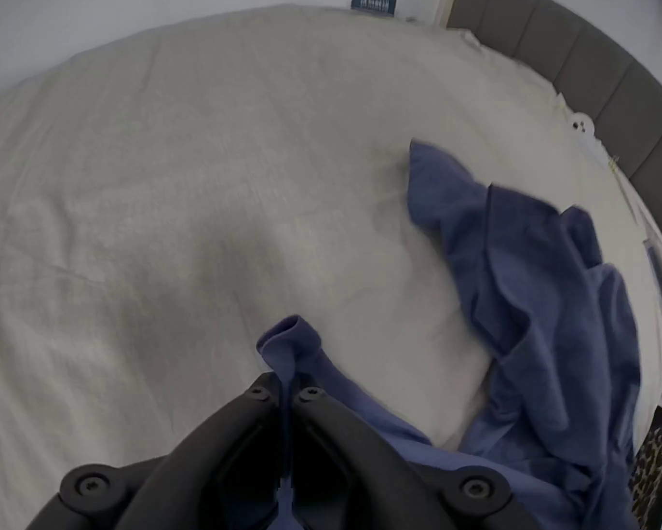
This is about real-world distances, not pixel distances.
the point at x=408, y=33 distance from the point at x=262, y=408 = 0.765 m
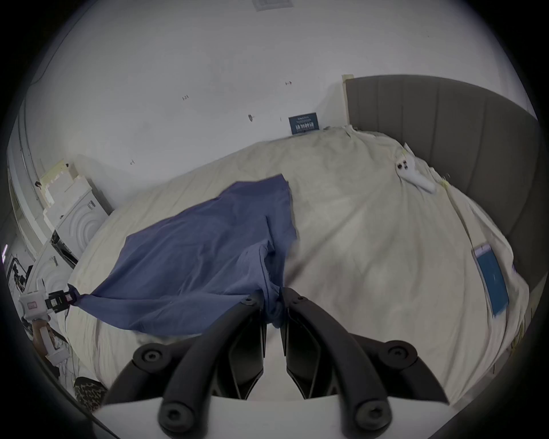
the point at x=307, y=79 distance from the point at x=206, y=105 = 0.626 m
